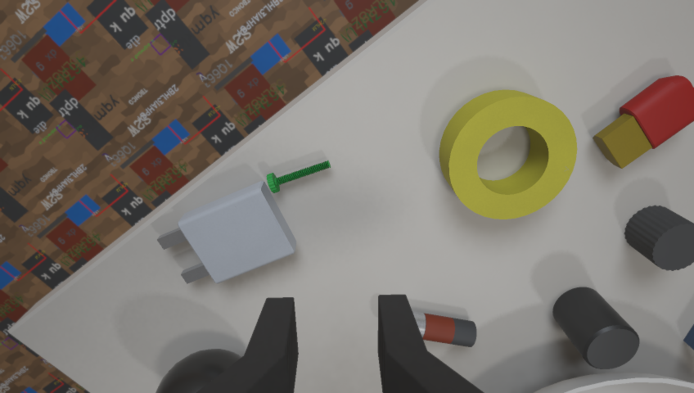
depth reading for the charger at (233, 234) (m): 0.206
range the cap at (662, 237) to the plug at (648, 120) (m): 0.057
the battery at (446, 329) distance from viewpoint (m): 0.233
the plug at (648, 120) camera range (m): 0.192
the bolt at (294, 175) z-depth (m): 0.204
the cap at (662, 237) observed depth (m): 0.205
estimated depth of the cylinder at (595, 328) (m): 0.212
